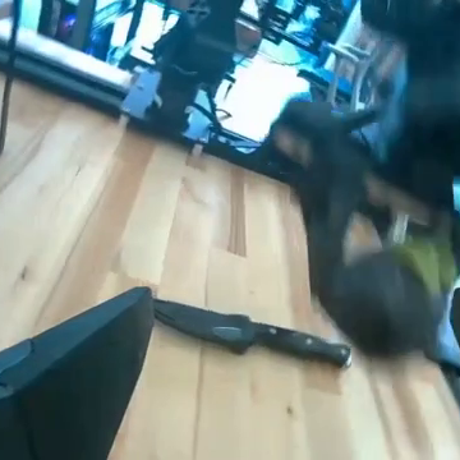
> Teleop check: in the wrist view, should I jog up or down to line up with the knife at x=231, y=331, and how far, in cm? Leave out the unit. Count up as positive.
-13.9
> How much reach is still needed along the approach axis to get level with the knife at x=231, y=331, in cm? Leave out the unit.
20.1
> To grab the knife at x=231, y=331, do I steer left or right?
left
